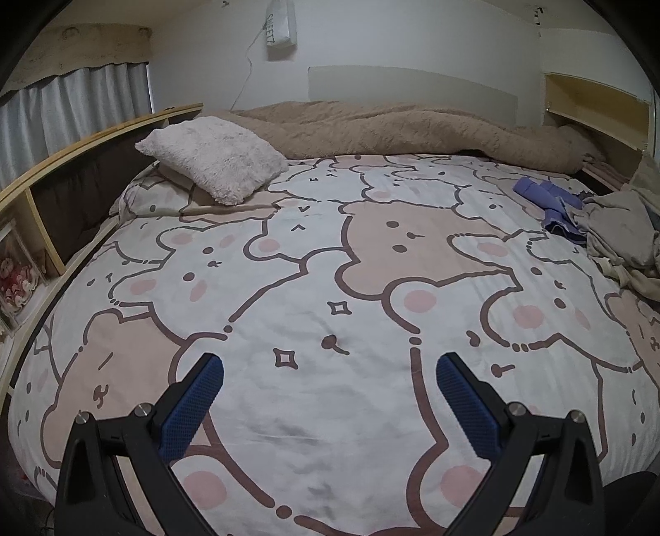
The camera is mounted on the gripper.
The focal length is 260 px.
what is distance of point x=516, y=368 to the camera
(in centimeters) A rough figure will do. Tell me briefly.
It's about 22 cm away.
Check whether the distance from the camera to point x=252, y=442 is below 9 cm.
nope
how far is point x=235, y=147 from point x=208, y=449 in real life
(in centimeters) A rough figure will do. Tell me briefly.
Close to 70 cm.
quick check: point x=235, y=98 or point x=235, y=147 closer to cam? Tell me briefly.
Point x=235, y=147.
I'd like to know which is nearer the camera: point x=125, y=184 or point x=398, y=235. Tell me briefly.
Pretty sure it's point x=398, y=235.
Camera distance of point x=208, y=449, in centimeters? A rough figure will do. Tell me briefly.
It's roughly 17 cm from the lens.
